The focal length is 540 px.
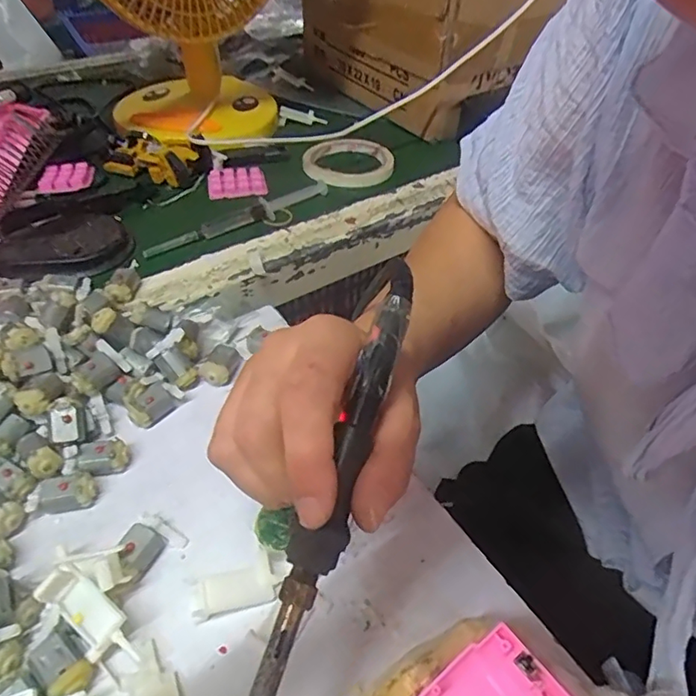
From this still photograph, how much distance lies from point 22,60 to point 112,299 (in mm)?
2017

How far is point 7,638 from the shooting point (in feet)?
0.83

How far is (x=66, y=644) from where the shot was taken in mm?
256

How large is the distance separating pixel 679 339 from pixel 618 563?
0.530 feet

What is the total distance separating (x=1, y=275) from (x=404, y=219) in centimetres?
35.5

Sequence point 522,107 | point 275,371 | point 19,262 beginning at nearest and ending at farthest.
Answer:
point 275,371 → point 522,107 → point 19,262

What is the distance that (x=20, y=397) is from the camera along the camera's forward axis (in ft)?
1.08

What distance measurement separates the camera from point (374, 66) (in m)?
0.67

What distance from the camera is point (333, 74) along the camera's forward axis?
0.72m

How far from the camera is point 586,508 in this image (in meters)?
0.35

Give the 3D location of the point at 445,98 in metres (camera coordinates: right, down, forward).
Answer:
(0.111, -0.284, 0.619)

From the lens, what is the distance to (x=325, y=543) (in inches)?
7.62

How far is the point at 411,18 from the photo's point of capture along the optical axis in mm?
609

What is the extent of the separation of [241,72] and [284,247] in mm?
393

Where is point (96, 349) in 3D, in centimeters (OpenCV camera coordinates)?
(-17.7, 0.1, 38.3)

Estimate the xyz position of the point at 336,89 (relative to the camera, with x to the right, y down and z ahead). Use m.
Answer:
(-0.015, -0.341, 0.716)

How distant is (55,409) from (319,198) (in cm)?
33.1

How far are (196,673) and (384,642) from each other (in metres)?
0.09

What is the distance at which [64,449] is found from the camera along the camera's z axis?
12.78 inches

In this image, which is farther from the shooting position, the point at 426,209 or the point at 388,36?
the point at 388,36

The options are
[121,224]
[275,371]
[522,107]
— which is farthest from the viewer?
[121,224]

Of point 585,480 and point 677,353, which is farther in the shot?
point 585,480
